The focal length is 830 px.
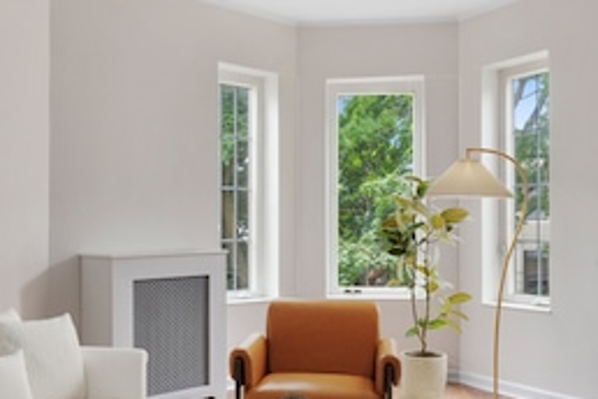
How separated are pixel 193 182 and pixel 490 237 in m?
2.18

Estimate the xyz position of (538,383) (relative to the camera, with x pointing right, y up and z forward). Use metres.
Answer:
(1.61, -1.24, 5.54)

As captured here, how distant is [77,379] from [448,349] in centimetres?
334

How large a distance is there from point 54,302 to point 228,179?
5.74ft

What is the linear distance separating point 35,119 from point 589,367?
12.1 ft

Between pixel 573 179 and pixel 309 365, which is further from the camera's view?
pixel 573 179

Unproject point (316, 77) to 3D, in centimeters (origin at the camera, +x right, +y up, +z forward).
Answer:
(13, 94, 642)

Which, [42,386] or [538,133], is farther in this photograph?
[538,133]

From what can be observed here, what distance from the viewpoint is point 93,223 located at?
5132mm

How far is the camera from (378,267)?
6.42 meters

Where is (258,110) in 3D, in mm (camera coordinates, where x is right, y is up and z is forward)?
(-312, 683, 6365)

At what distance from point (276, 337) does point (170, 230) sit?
1.48m

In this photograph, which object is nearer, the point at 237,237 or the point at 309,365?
the point at 309,365

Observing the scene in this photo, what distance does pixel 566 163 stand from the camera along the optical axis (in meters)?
5.35

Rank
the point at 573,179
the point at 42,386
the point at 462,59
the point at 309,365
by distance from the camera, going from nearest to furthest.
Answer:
the point at 42,386, the point at 309,365, the point at 573,179, the point at 462,59

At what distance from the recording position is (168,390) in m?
5.15

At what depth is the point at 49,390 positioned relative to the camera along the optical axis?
11.5 feet

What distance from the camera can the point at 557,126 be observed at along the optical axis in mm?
5421

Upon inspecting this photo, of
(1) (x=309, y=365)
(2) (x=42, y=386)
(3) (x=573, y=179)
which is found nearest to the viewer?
(2) (x=42, y=386)

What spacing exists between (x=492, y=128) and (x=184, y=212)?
91.2 inches

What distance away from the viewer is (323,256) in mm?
6319

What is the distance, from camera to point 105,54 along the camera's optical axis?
524cm

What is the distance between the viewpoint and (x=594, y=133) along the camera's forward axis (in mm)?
5156
